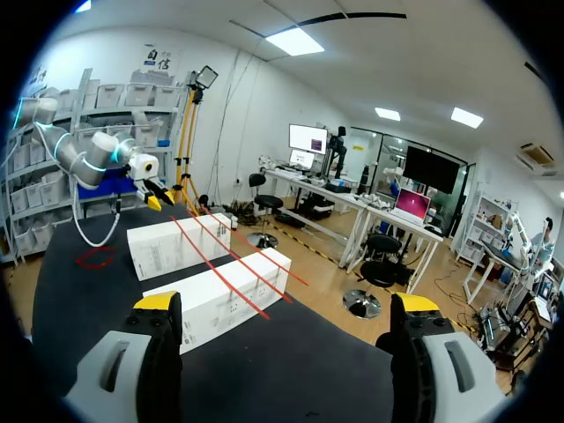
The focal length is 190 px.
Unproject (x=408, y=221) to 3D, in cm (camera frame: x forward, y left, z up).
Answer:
(144.2, -111.6, -5.7)

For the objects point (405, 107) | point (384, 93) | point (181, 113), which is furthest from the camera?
point (405, 107)

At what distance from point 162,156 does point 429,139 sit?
6.231 m

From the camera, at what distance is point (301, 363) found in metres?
0.250

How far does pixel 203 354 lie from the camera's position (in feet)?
0.736

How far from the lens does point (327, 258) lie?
208.4 centimetres

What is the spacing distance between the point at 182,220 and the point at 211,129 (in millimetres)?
2423

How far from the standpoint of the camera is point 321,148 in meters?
2.333

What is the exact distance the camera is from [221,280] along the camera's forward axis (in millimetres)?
275

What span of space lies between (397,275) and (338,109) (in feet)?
15.302

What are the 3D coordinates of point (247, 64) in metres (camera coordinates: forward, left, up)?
(2.208, 0.633, 2.417)

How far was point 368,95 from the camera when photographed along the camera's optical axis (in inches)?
116.94

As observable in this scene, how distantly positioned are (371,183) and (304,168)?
366.4cm

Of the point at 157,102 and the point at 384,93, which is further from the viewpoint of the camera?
the point at 384,93

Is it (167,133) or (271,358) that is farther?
(167,133)

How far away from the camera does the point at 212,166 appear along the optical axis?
8.464 feet

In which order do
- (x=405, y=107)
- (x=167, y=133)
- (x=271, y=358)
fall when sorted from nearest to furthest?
1. (x=271, y=358)
2. (x=167, y=133)
3. (x=405, y=107)

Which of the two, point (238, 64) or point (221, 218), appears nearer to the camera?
point (221, 218)

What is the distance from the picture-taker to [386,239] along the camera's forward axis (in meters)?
1.415

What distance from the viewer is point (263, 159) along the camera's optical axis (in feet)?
7.987

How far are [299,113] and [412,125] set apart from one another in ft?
9.802

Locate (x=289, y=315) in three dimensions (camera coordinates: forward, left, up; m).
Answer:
(0.355, -0.006, -0.214)

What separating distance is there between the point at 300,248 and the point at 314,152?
129.2 centimetres
